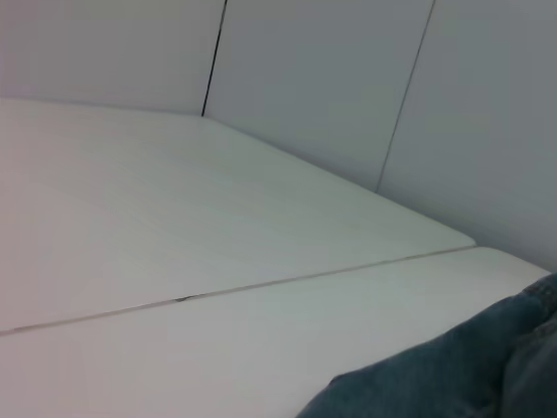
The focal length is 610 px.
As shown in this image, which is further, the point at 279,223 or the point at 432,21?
the point at 432,21

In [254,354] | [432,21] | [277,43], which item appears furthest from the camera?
[277,43]

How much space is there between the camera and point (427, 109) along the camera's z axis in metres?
0.88

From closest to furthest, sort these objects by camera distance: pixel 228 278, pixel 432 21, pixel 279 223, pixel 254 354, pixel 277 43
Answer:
pixel 254 354 → pixel 228 278 → pixel 279 223 → pixel 432 21 → pixel 277 43

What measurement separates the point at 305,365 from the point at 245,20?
0.83m

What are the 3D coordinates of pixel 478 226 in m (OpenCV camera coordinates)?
(0.272, 0.023, 0.834)

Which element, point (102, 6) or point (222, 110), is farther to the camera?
point (222, 110)

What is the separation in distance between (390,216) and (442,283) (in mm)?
211

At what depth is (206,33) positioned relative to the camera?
111.0 centimetres

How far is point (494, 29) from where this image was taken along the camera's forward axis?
803mm

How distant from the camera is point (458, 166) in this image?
0.85 meters

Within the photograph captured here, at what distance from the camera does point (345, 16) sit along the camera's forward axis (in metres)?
0.96

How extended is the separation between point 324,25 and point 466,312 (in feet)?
1.95

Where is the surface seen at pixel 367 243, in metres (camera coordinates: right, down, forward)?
(0.097, 0.038, 0.673)

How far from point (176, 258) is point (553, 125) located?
0.51 metres

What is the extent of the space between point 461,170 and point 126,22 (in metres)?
0.58

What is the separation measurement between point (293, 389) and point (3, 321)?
174 millimetres

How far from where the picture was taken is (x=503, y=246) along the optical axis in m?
0.81

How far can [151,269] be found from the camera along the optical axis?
47.7 cm

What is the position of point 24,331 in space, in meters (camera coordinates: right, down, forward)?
(-0.145, 0.071, 0.359)

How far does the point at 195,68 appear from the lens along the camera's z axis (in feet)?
3.70

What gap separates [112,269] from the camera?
46.1cm

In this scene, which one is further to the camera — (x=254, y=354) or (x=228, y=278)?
(x=228, y=278)
